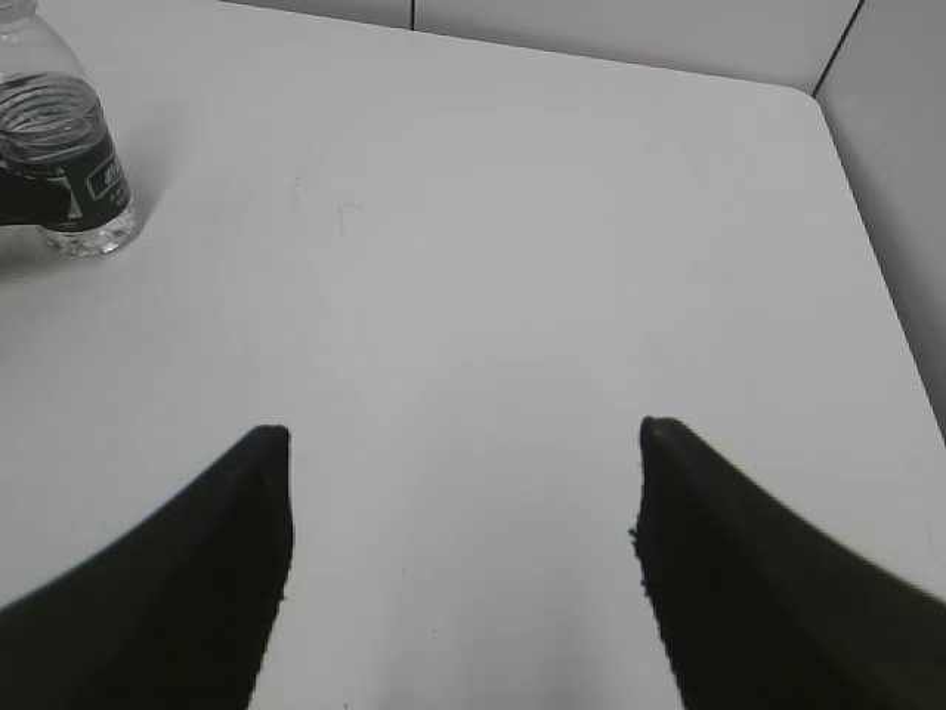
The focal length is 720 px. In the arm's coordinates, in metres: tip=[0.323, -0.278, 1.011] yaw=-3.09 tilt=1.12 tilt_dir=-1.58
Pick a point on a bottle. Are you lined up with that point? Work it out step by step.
Bottle: pixel (53, 129)
Going straight down, the gripper lands: below the image
Error right in the image ≈ -0.198 m
Error up in the image ≈ 0.280 m
Image right, in the arm's axes = (cos(yaw), sin(yaw)) = (cos(-3.09), sin(-3.09)) = (-0.999, -0.052)
Image up, in the arm's axes = (-sin(yaw), cos(yaw)) = (0.052, -0.999)
Move = error right · image right + error up · image up = -0.198 · (-0.999, -0.052) + 0.280 · (0.052, -0.999) = (0.212, -0.269) m
Goal = tip + move = (0.323, -0.278) + (0.212, -0.269) = (0.535, -0.547) m
Distance to move = √(0.212² + (-0.269)²) = 0.342 m
Lined up (within 0.02 m)? 0.342 ≥ 0.02, so no
